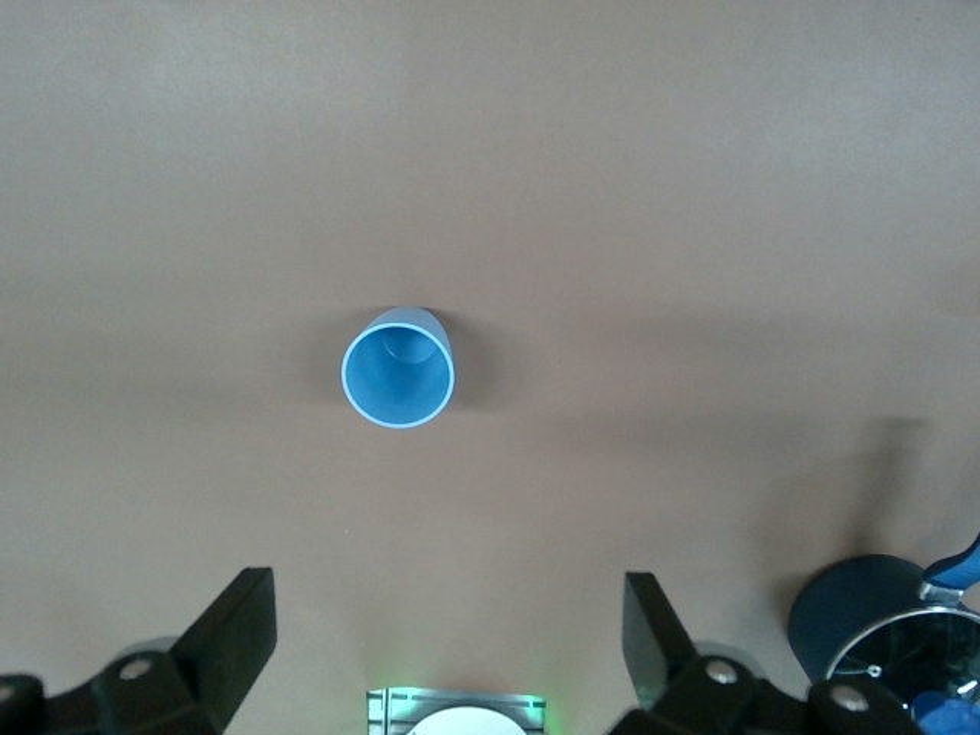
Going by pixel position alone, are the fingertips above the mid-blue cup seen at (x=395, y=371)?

No.

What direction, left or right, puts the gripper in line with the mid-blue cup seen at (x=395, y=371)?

Left.

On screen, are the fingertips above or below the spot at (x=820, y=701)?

Above.

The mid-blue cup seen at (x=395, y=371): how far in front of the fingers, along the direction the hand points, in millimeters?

Around 341 mm.

